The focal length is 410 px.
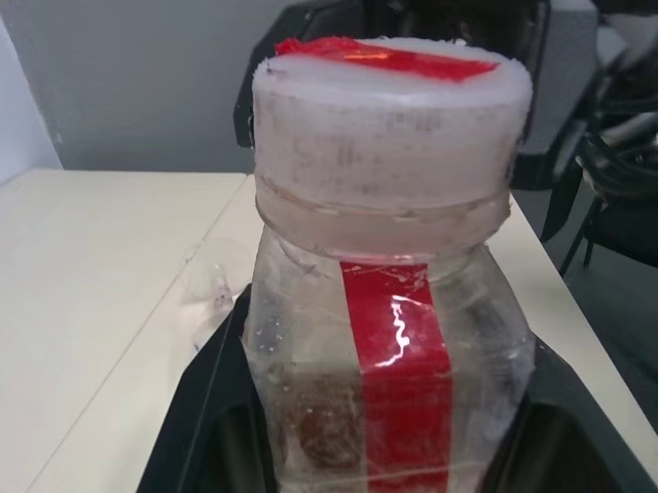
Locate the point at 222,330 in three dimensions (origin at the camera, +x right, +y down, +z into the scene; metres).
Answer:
(-0.019, 0.014, 0.071)

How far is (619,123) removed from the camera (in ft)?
0.700

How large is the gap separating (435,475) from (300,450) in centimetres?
2.1

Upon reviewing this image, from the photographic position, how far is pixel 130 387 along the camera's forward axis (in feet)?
0.983

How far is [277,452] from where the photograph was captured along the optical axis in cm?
6.2

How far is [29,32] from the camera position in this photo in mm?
620

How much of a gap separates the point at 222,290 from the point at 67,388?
14.0 centimetres

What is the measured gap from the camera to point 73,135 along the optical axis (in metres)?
0.718

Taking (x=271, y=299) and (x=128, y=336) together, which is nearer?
(x=271, y=299)

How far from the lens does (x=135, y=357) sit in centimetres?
32.4

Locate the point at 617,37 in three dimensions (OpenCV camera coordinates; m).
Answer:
(0.095, -0.071, 0.131)

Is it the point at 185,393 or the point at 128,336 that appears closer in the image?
the point at 185,393

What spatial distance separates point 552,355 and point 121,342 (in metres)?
0.349

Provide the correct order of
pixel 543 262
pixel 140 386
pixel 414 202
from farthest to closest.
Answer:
pixel 543 262 > pixel 140 386 > pixel 414 202

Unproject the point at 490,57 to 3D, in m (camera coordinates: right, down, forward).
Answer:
(0.025, -0.030, 0.062)

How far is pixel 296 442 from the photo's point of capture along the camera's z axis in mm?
60

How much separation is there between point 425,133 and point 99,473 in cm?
29.2

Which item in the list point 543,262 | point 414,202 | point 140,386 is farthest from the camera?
point 543,262

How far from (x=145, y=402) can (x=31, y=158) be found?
61.8cm

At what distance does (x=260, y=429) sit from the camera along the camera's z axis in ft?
0.200

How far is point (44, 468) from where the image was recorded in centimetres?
25.1
